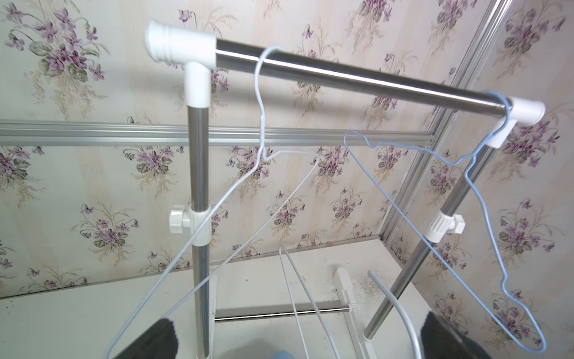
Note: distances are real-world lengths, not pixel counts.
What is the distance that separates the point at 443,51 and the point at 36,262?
3.566 ft

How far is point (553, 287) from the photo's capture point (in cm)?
52.6

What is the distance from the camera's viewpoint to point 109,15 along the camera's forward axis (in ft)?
1.37

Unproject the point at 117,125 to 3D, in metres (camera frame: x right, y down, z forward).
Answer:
(-0.303, -0.090, 0.473)

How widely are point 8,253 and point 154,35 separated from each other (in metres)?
0.64

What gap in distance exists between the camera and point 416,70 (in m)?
0.67

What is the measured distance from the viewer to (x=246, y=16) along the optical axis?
0.48m

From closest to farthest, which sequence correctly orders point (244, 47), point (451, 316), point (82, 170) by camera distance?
1. point (244, 47)
2. point (82, 170)
3. point (451, 316)

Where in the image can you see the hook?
(416, 339)

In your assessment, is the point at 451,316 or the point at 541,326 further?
the point at 451,316

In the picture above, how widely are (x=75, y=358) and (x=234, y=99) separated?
1.899ft

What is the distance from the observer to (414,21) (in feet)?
1.95

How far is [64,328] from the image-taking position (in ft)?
1.80

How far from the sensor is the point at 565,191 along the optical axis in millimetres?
507

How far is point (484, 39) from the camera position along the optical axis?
2.112 feet

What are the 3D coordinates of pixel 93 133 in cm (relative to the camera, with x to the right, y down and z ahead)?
(-32.9, -7.2, 45.2)

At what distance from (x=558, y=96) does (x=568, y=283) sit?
1.237 feet

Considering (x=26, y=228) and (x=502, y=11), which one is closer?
(x=26, y=228)
